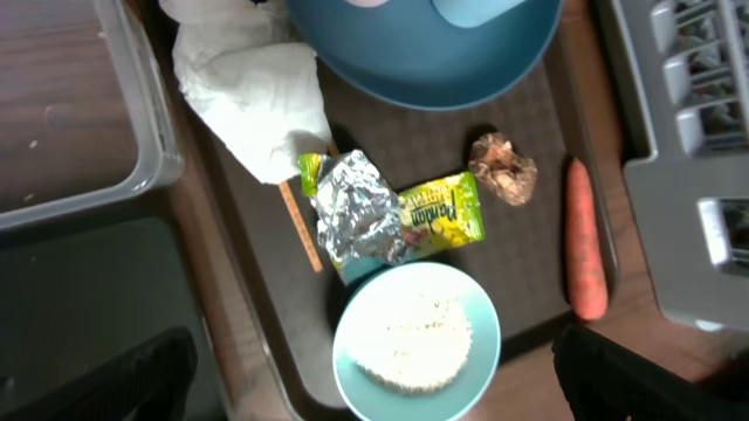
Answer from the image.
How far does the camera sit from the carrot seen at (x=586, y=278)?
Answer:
Estimated at 31.3 centimeters.
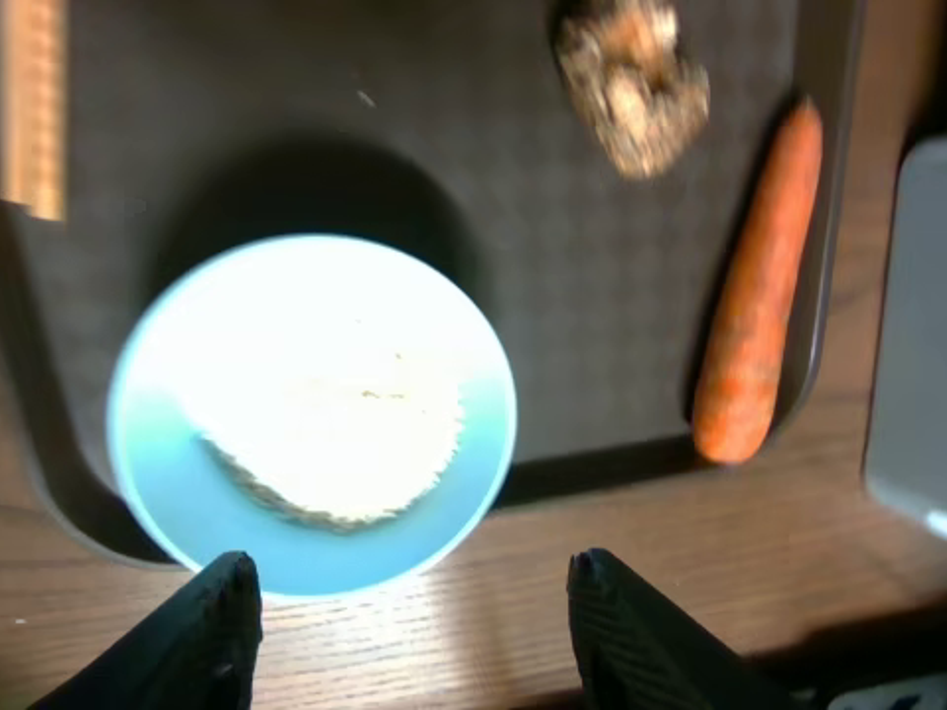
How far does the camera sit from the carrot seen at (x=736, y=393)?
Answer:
Estimated at 24.1 centimeters.
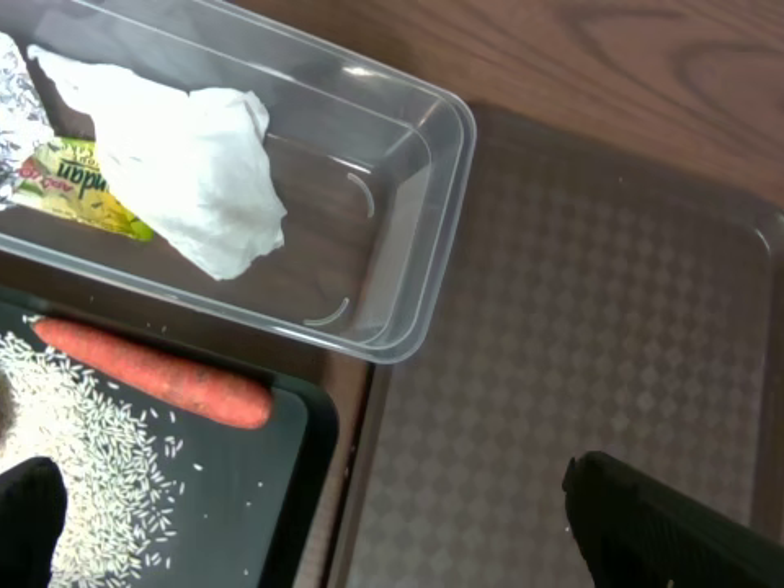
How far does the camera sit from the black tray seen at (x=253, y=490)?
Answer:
Estimated at 30.6 centimeters.
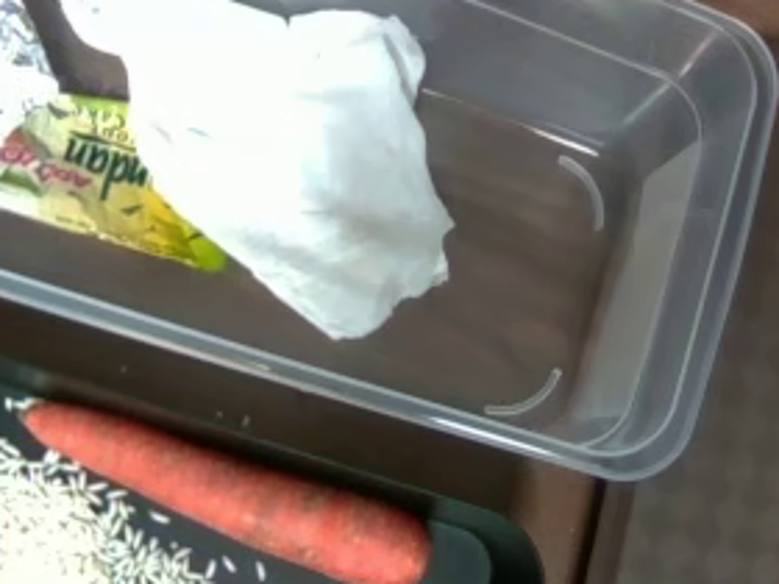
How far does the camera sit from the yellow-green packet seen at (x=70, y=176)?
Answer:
Estimated at 29.1 centimeters.
